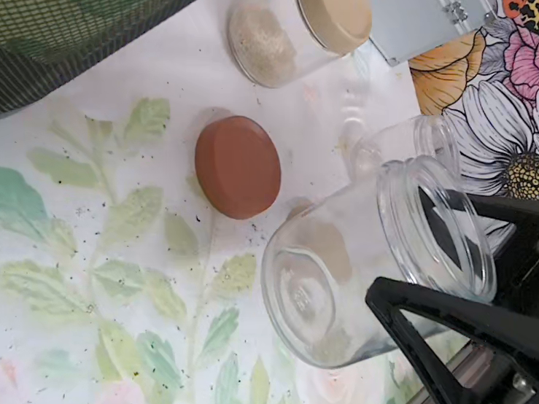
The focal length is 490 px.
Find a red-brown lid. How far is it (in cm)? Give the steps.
Pixel: (236, 168)
Edges: (218, 119), (257, 214)
Size in the image = sqrt((257 - 218)^2 + (214 - 119)^2) = 103 px
Real size: about 8.1 cm
Distance from the camera = focal length * real size / size in the image = 490 * 8.1 / 103 = 38.5 cm
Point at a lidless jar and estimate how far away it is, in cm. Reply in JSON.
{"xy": [332, 284], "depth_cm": 25.6}
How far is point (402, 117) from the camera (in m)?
0.711
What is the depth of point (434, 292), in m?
0.218
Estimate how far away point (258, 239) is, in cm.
43.1
